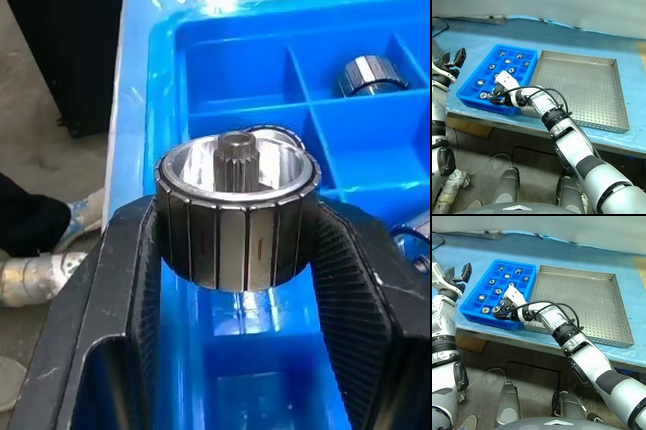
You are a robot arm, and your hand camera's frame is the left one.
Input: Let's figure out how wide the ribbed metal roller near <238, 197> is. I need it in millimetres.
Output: 32 mm
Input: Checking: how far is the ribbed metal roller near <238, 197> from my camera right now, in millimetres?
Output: 81 mm
